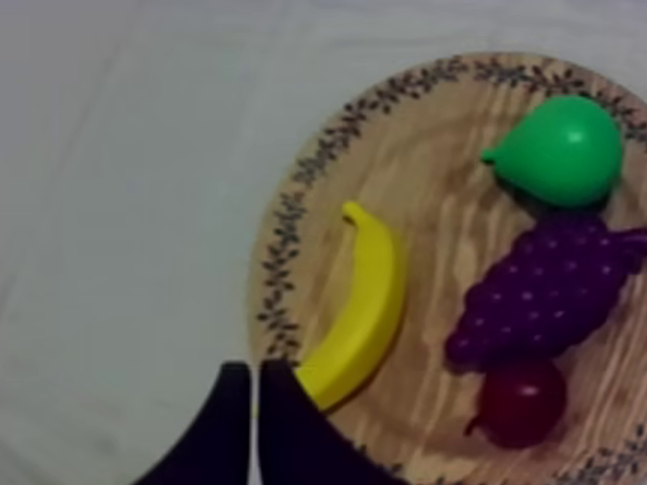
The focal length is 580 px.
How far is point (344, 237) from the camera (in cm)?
41.1
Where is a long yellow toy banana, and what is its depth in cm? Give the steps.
Location: (338, 365)
Edges: (331, 405), (383, 223)
Size in pixels = sqrt((383 - 331)**2 + (405 - 223)**2) = 189 px
Physical size ~ 12.3 cm
Depth = focal length * physical size / size in pixels = 580 * 12.3 / 189 = 37.7 cm
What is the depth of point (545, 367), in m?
0.29
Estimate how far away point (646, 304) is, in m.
0.29
